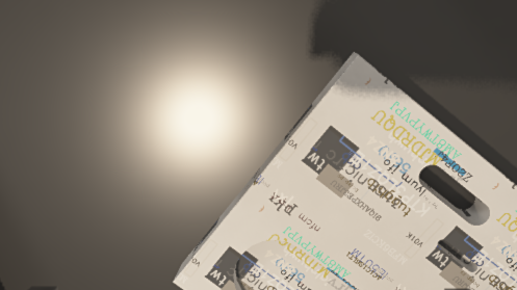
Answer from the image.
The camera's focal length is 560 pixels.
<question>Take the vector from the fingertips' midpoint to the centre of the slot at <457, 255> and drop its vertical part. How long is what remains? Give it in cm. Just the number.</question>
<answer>12</answer>
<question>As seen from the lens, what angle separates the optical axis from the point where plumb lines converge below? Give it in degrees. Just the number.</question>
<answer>13</answer>
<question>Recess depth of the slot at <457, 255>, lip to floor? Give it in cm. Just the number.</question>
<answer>1</answer>
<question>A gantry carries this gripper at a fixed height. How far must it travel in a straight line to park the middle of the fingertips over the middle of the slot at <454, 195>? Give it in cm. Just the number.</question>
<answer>10</answer>
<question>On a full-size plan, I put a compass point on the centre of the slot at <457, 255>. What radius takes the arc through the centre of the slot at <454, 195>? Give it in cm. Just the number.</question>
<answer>3</answer>
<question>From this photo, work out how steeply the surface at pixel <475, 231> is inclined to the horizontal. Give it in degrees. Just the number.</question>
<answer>1</answer>
